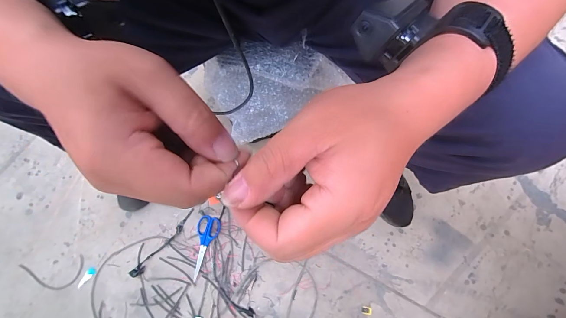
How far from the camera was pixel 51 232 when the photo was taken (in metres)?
0.712

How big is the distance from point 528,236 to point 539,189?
5.24 inches

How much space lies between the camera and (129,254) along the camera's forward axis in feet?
2.309

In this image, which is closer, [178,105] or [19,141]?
[178,105]

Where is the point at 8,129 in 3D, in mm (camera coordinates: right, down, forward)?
(-789, -85, 774)

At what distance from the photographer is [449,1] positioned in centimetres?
21.7

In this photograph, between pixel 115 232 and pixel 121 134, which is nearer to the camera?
pixel 121 134

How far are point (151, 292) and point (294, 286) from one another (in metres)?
0.365

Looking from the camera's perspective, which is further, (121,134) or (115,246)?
(115,246)

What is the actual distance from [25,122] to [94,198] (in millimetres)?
453

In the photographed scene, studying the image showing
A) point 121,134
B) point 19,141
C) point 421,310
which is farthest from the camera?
point 19,141

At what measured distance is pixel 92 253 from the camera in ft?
2.324

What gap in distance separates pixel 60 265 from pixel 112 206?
0.201 meters

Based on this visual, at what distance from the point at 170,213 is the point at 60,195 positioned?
29.3cm

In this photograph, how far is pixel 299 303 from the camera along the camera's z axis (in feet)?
2.231

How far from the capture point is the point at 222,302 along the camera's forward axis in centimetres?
67.8

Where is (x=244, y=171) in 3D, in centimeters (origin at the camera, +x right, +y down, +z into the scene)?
(-2.0, 0.7, 13.8)

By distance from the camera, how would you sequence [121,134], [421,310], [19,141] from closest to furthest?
[121,134] → [421,310] → [19,141]

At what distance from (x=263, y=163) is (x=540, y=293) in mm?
905

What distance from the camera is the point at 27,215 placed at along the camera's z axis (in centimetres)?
73.1

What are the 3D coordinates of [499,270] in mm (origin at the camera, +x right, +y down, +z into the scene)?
(546, 280, 678)

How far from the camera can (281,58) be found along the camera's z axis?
1.649 feet

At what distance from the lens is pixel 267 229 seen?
0.131m
